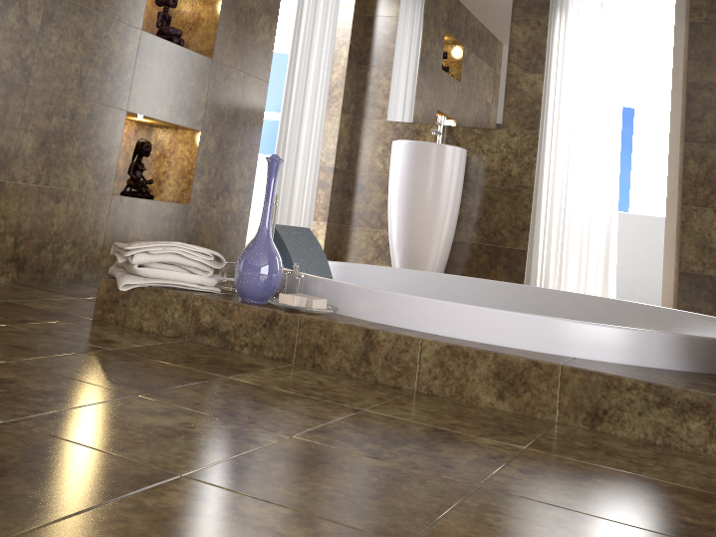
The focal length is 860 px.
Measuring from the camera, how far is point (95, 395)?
169 centimetres

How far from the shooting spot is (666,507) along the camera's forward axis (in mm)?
1531

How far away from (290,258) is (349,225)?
98.5 inches

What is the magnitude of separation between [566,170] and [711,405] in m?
3.40

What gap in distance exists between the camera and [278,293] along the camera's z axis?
2.62m

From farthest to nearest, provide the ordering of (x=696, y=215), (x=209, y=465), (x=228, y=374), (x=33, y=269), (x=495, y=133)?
(x=495, y=133) → (x=696, y=215) → (x=33, y=269) → (x=228, y=374) → (x=209, y=465)

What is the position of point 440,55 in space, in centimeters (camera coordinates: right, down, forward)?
(55, -136, 553)

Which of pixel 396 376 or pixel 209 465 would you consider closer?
pixel 209 465

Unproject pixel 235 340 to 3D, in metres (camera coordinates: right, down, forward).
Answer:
(-0.33, 0.18, 2.43)

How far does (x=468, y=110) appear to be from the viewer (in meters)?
5.46

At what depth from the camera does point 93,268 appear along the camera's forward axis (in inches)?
142

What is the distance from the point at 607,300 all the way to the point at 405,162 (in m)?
1.70

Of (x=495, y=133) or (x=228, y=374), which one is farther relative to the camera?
(x=495, y=133)

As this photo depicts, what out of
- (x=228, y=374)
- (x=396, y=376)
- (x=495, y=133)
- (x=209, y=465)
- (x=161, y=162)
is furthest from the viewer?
(x=495, y=133)

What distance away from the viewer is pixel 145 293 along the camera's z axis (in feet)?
8.34

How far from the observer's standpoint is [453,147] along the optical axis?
5155 millimetres

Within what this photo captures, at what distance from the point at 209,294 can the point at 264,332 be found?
242 mm

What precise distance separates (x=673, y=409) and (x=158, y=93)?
8.46 feet

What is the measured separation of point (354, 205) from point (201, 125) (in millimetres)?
1816

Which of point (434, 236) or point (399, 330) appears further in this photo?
point (434, 236)

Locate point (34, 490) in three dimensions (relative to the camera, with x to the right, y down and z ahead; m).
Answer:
(-0.40, 0.27, 1.15)

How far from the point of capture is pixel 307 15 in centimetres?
485

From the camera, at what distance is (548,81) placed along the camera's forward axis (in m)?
5.23
